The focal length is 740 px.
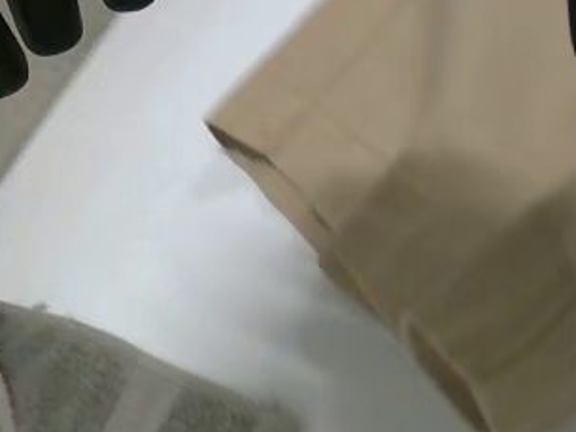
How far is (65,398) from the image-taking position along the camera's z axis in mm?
325

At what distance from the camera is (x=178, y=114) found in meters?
0.438

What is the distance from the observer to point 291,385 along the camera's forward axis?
25.4 cm

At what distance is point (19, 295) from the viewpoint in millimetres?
442

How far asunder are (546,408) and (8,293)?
1.170 feet

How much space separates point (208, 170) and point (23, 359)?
0.437 feet

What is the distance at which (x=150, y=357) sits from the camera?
1.021 ft

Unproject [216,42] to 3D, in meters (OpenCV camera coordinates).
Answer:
(-0.045, -0.108, 0.464)

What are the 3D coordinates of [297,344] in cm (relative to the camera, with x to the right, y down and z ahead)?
(0.3, 4.6, 26.5)

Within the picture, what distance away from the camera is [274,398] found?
255 millimetres

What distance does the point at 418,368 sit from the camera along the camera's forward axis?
22.8 centimetres

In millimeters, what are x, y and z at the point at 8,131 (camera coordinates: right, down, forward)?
(-226, -69, 594)

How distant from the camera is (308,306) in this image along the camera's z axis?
273 millimetres

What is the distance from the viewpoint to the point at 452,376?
0.705ft

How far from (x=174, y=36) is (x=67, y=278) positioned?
0.197 metres

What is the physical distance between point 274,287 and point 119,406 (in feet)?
0.269

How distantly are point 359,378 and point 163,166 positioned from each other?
211 millimetres
